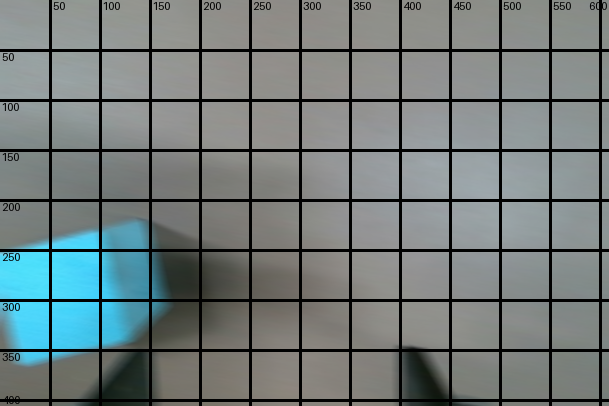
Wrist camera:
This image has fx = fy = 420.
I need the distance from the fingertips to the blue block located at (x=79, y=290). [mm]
116 mm.
